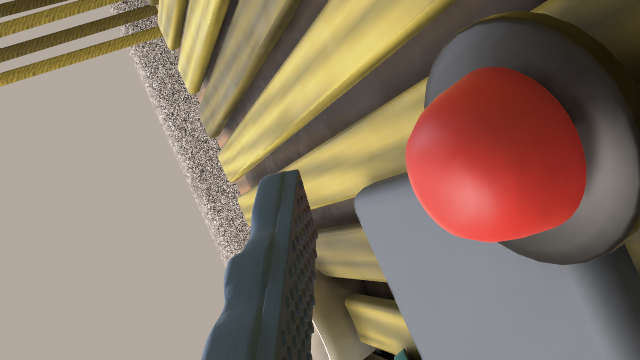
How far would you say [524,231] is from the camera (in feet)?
0.40

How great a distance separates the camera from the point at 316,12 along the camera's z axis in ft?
0.97

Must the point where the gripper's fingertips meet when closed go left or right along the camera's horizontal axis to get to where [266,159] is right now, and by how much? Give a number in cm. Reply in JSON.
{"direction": "left", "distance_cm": 5.3}

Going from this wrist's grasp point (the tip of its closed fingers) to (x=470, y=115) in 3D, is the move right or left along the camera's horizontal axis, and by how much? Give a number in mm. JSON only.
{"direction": "right", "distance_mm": 38}

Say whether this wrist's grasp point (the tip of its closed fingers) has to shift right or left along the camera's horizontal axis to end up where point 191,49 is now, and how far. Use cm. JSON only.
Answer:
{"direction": "left", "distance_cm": 12.8}

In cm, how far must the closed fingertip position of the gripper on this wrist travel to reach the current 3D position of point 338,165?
16.2

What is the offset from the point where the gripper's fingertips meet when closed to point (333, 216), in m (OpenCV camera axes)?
(0.014, 0.025, 0.266)

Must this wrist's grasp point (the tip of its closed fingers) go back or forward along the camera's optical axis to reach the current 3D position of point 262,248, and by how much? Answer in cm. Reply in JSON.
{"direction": "back", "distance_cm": 3.4}

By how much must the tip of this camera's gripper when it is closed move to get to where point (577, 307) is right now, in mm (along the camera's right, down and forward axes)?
(81, 33, 11)

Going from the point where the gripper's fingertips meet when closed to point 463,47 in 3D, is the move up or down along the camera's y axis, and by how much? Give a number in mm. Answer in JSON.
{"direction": "up", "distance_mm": 42}

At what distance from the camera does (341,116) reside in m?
0.32

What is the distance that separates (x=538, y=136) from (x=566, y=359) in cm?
9.2

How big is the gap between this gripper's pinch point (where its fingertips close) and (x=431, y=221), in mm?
80

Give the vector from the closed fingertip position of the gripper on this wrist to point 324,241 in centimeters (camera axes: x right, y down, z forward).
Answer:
(0.6, 4.2, 23.7)

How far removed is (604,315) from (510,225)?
0.05 metres

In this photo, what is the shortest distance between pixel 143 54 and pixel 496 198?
333.7 cm

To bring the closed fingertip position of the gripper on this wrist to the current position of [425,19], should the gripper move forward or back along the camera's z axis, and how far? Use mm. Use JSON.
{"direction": "forward", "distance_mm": 49}

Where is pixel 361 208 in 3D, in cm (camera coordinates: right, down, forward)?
(2.2, 1.5, 25.3)

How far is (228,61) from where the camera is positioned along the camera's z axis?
1.326ft

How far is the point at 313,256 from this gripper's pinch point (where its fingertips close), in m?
0.02
